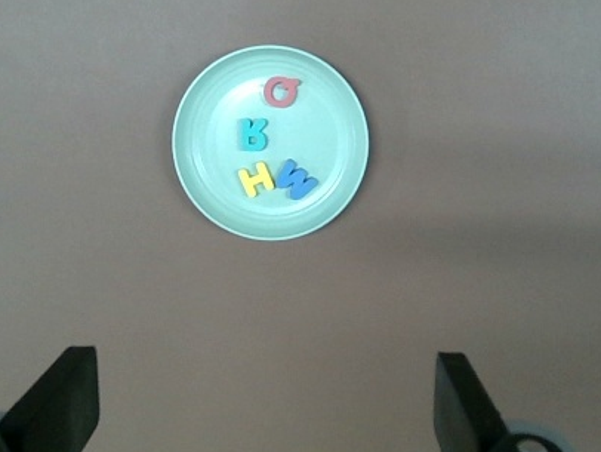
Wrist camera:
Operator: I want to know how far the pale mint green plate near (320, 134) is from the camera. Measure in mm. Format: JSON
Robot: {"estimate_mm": 601}
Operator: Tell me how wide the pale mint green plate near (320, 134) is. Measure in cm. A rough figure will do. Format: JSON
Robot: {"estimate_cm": 20}
